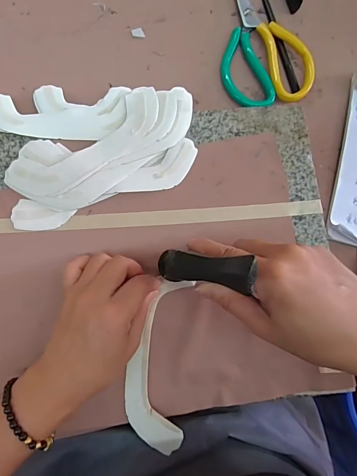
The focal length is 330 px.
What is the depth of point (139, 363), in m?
0.306
